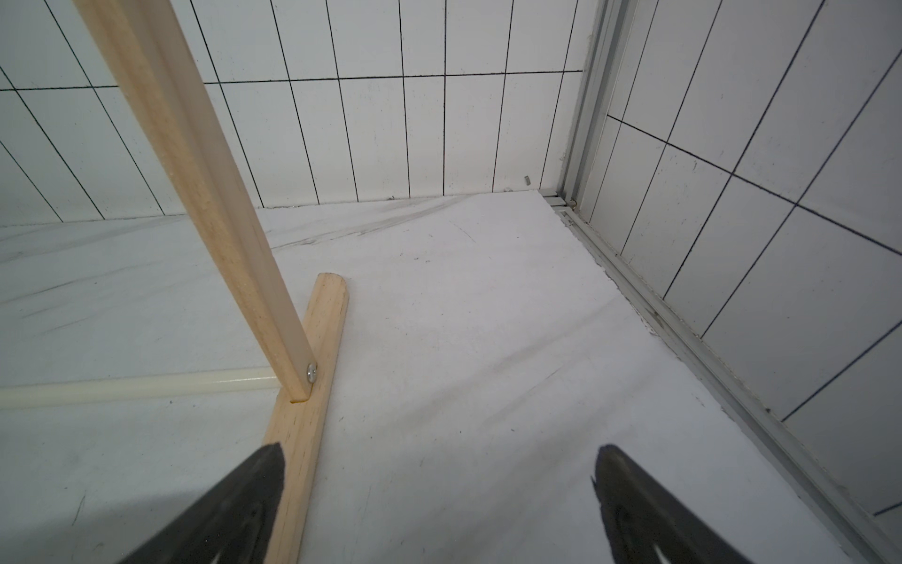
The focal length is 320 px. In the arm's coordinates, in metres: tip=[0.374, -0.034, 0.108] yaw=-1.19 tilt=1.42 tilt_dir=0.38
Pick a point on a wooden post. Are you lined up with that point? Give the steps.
Wooden post: pixel (136, 30)
Going straight down, the gripper lands at: (440, 562)
Error right in the picture ≈ -0.088 m
Error up in the picture ≈ 0.063 m
Picture right, in the arm's axes = (cos(yaw), sin(yaw)) = (cos(-1.19), sin(-1.19)) = (0.372, -0.928)
Picture up, in the arm's axes = (-sin(yaw), cos(yaw)) = (0.928, 0.372)
Move = error right × picture right + error up × picture up = -0.088 × (0.372, -0.928) + 0.063 × (0.928, 0.372) = (0.026, 0.105) m
New position = tip + move = (0.374, -0.034) + (0.026, 0.105) = (0.400, 0.071) m
Length of the move = √(0.026² + 0.105²) = 0.108 m
Lined up (within 0.02 m)? 0.108 ≥ 0.02, so no
